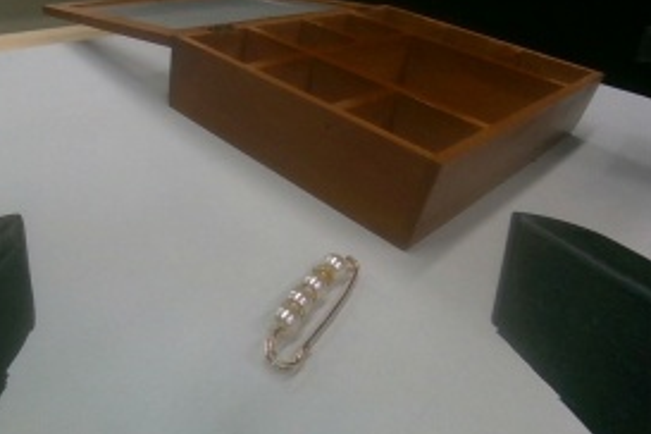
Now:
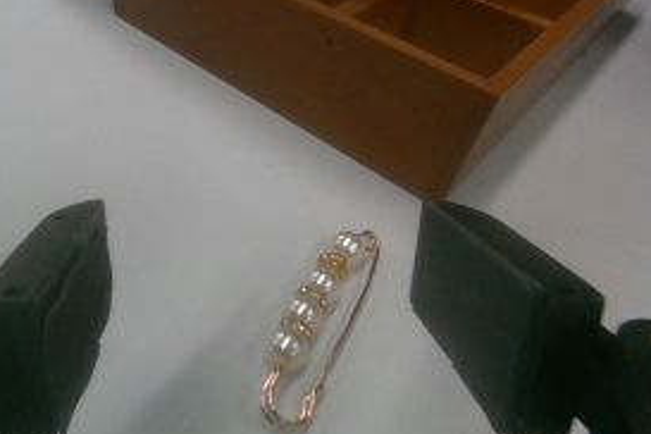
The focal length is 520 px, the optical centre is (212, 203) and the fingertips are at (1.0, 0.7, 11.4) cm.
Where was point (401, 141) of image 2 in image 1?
[377, 199]
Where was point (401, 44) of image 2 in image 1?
[377, 128]
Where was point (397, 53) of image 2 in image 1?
[372, 134]
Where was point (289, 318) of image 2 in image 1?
[288, 301]
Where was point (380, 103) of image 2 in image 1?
[362, 171]
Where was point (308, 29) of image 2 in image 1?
[313, 117]
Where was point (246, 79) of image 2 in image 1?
[266, 155]
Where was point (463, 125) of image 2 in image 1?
[420, 186]
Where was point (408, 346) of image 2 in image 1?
[380, 336]
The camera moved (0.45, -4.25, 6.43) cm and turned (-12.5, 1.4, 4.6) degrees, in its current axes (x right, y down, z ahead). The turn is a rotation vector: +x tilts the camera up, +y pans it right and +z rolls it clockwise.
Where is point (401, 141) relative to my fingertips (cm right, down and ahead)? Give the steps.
In image 1: (377, 199)
Lens distortion: small
With the camera's turn undone = (377, 199) rotated by (12.5, -1.4, -4.6) degrees = (362, 71)
Shift in y = 71 - 141 = -70 px
Pixels from centre = 71 - 203 = -132 px
Depth = (focal length * move down - pixels from centre * move ahead) / shift = (520 * (-4.25) - (-132) * 6.43) / (-70) = (-2210 - (-848.76)) / (-70) = -1361.24 / (-70) = 19.4 cm
Right of the camera = (x - centre x) * depth / focal length = (401 - 212) * 19.4 / 520 = 7.1 cm
Down from the camera = (y - centre y) * depth / focal length = (141 - 203) * 19.4 / 520 = -2.3 cm
From the fingertips = (right, down, depth) - fingertips = (7.1, -2.3, 19.4) - (1.0, 0.7, 11.4) = (6.1, -3.0, 8.0) cm
Would the fingertips close on that exact spot? no
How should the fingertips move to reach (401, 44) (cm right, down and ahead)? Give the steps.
In image 1: (377, 128)
Lens distortion: small
With the camera's turn undone = (377, 128) rotated by (12.5, -1.4, -4.6) degrees = (361, -6)
Shift in y = -6 - 44 = -50 px
Pixels from centre = -6 - 203 = -209 px
Depth = (focal length * move down - pixels from centre * move ahead) / shift = (520 * (-4.25) - (-209) * 6.43) / (-50) = (-2210 - (-1343.87)) / (-50) = -866.13 / (-50) = 17.3 cm
Right of the camera = (x - centre x) * depth / focal length = (401 - 212) * 17.3 / 520 = 6.3 cm
Down from the camera = (y - centre y) * depth / focal length = (44 - 203) * 17.3 / 520 = -5.3 cm
From the fingertips = (right, down, depth) - fingertips = (6.3, -5.3, 17.3) - (1.0, 0.7, 11.4) = (5.3, -6.0, 5.9) cm
Would the fingertips close on that exact spot? no
